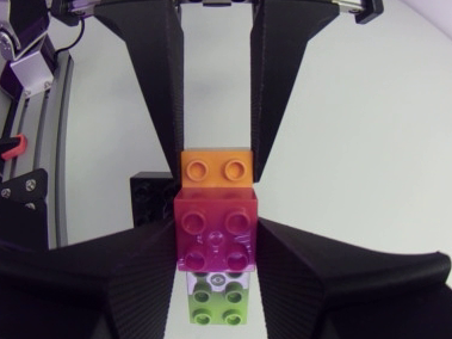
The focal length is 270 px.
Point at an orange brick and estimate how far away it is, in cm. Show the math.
Position in the image: (215, 167)
Edges: (181, 168), (252, 168)
Span in the image = 252 - 181 = 71 px
True span ≈ 2.9 cm
Depth = focal length × true span / span in the image = 270 × 2.9 / 71 = 11.0 cm
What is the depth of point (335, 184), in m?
0.273
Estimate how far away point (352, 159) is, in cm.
29.0
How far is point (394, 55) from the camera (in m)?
0.407
